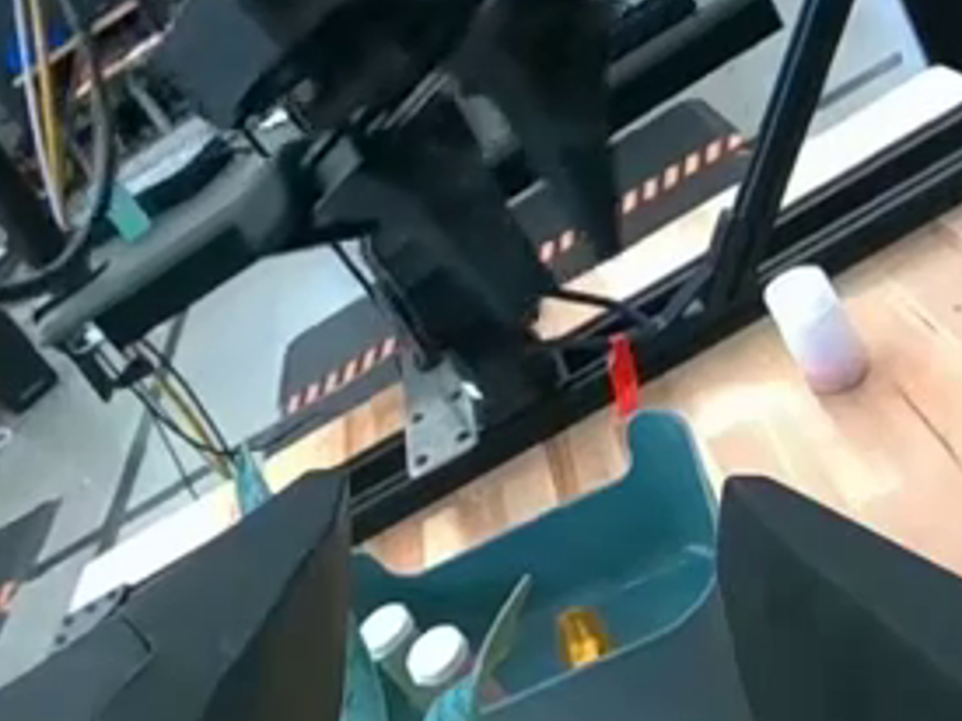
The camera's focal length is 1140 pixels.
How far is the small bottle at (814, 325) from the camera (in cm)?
57.0
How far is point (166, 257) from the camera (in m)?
1.005
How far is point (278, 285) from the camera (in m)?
3.766
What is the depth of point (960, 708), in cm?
6.6
